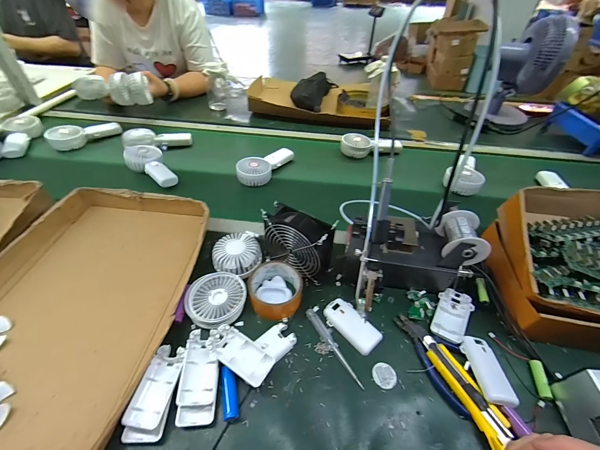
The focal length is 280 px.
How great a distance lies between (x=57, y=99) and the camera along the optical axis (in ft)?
3.17

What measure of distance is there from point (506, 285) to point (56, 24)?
6.649 feet

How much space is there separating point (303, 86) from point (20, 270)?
93.9cm

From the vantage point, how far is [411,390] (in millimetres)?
389

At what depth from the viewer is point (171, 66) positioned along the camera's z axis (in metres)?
1.08

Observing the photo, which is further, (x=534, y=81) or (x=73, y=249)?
(x=534, y=81)

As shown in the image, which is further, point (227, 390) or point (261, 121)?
point (261, 121)

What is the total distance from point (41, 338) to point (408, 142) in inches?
38.68

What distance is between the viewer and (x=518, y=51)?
888 millimetres

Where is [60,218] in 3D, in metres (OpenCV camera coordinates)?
(-0.486, -0.013, 0.567)

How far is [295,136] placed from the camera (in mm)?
885

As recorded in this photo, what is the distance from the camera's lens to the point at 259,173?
69.9cm

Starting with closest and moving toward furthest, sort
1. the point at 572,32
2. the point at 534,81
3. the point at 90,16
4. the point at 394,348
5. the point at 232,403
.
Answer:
the point at 232,403 < the point at 394,348 < the point at 572,32 < the point at 534,81 < the point at 90,16

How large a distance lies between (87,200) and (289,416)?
583mm

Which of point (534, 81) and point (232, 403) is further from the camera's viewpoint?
point (534, 81)

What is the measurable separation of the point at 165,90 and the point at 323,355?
1011mm

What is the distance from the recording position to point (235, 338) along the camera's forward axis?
16.03 inches

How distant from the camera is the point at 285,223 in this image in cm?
45.7

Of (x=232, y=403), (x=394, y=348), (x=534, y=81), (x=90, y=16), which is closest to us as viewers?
(x=232, y=403)

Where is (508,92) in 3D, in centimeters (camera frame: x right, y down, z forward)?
(68.3, -43.3, 91.2)

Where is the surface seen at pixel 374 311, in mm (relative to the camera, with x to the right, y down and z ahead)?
(125, 145, 467)

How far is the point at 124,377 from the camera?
39.0 centimetres

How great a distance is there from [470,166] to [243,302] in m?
0.67
